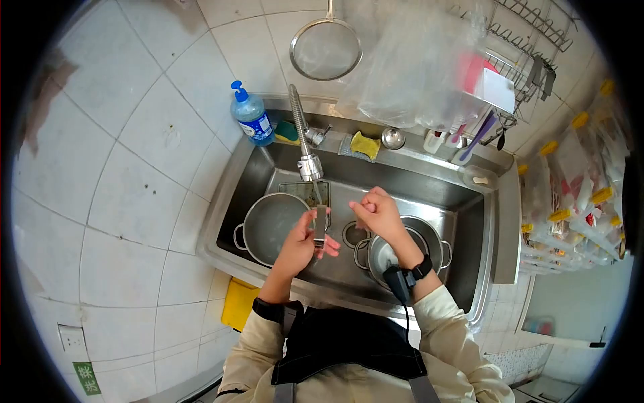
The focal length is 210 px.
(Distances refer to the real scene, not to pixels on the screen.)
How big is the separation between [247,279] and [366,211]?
413 mm

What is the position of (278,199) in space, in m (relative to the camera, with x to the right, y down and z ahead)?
(-0.149, -0.012, 0.638)

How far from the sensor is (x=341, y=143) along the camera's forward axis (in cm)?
66.0

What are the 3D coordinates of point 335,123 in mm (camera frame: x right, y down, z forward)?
(32, -271, 662)

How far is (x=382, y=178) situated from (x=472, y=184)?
34.5 centimetres

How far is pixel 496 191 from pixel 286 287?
731 mm

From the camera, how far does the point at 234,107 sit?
53.4 centimetres

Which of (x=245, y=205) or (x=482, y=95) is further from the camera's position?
(x=245, y=205)

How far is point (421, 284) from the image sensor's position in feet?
1.073

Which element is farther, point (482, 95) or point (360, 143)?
point (360, 143)

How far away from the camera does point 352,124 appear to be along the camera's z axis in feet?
2.129

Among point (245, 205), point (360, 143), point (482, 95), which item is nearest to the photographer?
point (482, 95)

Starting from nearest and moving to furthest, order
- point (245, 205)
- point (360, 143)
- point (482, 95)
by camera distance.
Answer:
point (482, 95)
point (360, 143)
point (245, 205)

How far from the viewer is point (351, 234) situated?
0.826 metres

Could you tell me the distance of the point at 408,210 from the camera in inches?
31.13

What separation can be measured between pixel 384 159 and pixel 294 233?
0.427 metres

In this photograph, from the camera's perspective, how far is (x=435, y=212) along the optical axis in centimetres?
78.8

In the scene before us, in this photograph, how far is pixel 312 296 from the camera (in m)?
0.522

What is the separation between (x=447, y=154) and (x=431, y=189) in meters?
0.141

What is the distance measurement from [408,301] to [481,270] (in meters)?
0.370

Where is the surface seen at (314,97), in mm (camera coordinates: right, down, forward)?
(-38, -344, 613)

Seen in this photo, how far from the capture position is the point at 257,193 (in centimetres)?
83.8
